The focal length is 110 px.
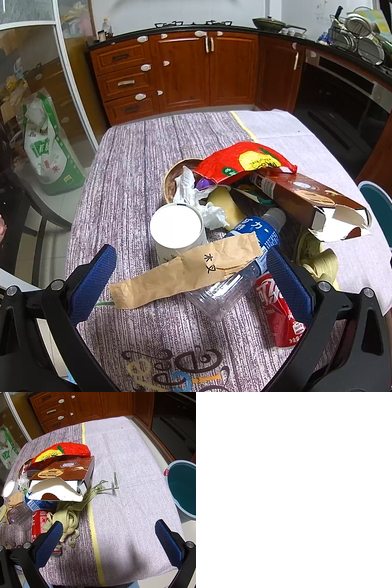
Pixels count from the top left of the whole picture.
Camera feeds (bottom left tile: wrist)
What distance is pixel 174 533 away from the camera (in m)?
0.07

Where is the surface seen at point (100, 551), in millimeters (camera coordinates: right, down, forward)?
(3, 119, 196)

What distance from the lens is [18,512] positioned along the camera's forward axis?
0.664 ft

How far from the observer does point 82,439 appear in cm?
39.0

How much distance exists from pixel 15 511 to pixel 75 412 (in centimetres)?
138.5

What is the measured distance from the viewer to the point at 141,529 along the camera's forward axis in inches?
7.98

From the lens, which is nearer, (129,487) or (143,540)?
(143,540)

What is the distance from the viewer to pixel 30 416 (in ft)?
3.18

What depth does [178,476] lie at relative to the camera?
38.2cm

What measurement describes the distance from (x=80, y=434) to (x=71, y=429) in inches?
3.55

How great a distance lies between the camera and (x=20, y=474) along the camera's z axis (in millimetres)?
282

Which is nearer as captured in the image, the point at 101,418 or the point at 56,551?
the point at 56,551

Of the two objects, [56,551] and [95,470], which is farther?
[95,470]

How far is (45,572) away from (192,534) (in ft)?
2.78

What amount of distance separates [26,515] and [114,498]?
0.684ft

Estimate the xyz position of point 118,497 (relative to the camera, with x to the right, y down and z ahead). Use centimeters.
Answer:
(4.6, 1.8, 24.7)

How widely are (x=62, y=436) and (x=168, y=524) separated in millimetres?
498

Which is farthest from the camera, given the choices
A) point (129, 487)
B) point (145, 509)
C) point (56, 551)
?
point (129, 487)

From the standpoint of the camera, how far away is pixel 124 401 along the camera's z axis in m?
1.05

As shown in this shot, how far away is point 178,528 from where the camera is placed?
0.18m

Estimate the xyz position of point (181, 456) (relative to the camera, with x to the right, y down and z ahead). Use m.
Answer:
(0.600, -0.250, 0.615)

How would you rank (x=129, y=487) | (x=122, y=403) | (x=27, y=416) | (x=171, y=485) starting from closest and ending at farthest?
(x=129, y=487) < (x=171, y=485) < (x=27, y=416) < (x=122, y=403)

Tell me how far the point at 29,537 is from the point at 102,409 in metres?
1.49
